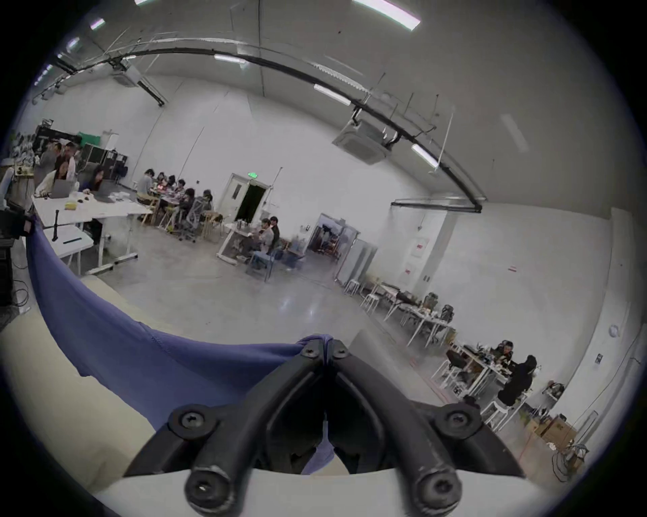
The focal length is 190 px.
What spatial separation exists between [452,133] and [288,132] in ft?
17.296

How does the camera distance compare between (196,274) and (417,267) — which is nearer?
(196,274)

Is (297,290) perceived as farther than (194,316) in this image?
Yes

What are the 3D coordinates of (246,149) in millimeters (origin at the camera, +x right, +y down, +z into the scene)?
(-2686, -3812, 5654)

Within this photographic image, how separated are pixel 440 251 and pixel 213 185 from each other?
8942 mm

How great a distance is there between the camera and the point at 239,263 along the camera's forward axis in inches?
165.14

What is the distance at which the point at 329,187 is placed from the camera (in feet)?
21.699

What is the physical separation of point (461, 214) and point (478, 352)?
19.701 ft

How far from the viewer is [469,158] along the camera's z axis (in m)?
3.716

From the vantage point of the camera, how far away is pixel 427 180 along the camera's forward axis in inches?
268.25

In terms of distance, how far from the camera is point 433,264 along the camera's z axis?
683.1 centimetres

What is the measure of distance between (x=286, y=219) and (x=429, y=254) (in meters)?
5.548

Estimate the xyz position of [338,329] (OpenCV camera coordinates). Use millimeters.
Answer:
(273, 1313, 3395)

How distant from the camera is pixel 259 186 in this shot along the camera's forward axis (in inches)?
239.62

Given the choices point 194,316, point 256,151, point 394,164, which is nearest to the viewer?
point 194,316

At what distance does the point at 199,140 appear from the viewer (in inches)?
201.40

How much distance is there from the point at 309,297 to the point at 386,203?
511.5 cm

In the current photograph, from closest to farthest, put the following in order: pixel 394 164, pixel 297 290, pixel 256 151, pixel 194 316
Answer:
pixel 194 316 → pixel 297 290 → pixel 256 151 → pixel 394 164

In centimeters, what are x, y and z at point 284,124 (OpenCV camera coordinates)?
(-138.7, -484.3, 572.5)

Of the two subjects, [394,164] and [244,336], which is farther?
[394,164]

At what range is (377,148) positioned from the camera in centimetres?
307.1

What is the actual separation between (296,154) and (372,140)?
3994 millimetres

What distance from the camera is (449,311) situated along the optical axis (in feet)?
15.645
